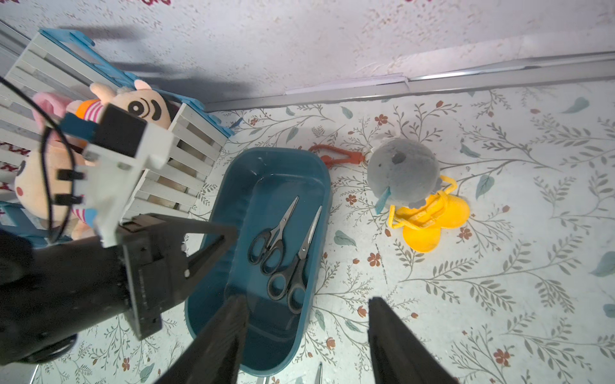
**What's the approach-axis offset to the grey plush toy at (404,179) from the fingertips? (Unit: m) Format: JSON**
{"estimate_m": 0.145}

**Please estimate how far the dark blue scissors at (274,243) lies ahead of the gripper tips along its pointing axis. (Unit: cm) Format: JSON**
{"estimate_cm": 19.7}

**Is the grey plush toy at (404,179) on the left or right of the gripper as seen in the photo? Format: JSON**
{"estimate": "right"}

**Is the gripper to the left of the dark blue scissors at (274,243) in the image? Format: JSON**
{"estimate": false}

